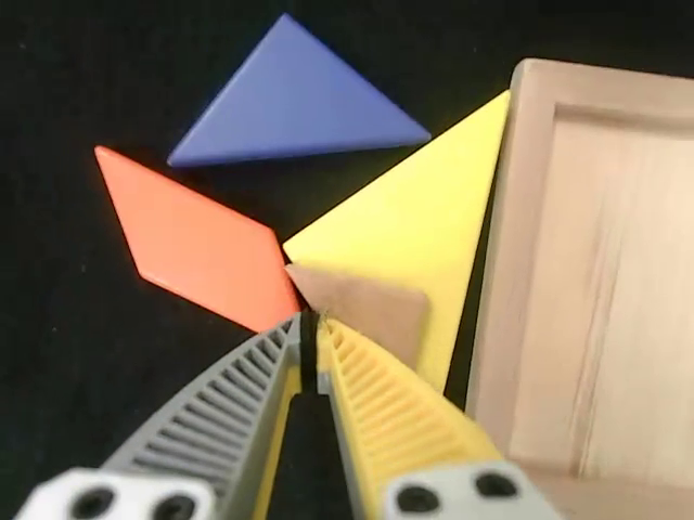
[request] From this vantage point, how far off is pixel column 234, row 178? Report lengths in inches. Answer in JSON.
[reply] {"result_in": 5.3}
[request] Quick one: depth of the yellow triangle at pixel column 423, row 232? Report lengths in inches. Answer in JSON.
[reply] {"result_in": 5.3}
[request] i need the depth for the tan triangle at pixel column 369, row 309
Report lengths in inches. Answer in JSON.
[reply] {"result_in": 5.3}
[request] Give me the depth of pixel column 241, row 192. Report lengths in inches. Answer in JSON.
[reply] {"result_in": 5.3}
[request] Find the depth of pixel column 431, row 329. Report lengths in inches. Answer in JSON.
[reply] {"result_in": 5.4}
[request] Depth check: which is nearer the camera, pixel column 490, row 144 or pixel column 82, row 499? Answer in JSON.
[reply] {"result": "pixel column 82, row 499"}
